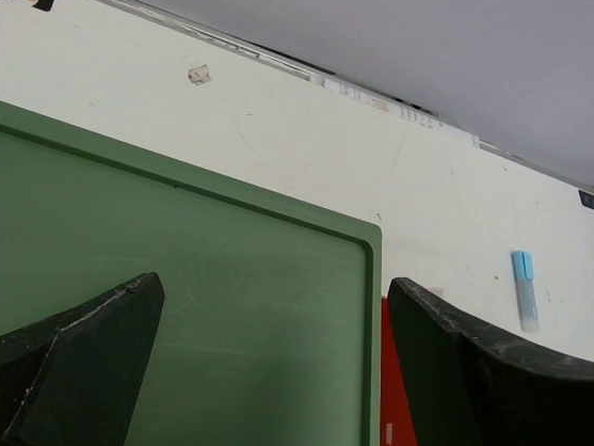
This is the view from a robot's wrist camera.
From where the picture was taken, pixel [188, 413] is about 0.14 m away.
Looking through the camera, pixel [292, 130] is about 0.51 m away.
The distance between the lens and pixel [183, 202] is 0.17 m.
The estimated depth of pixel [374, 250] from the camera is 0.20 m.
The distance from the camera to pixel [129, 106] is 0.42 m.
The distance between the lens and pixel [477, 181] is 0.64 m.
